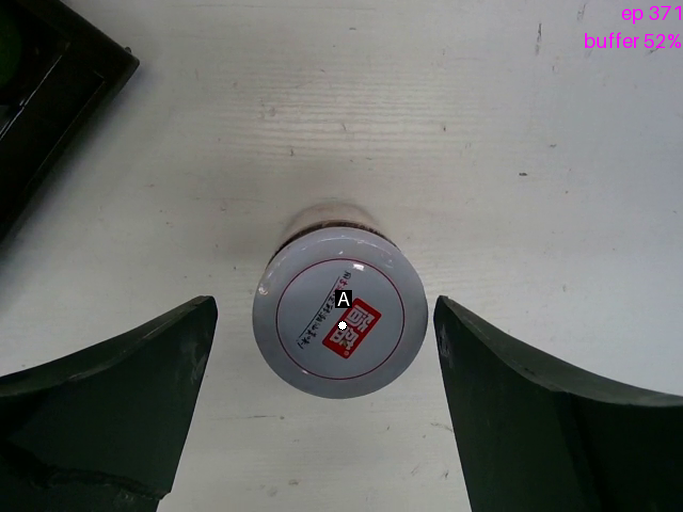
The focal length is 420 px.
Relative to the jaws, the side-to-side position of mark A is 0.6 cm right.
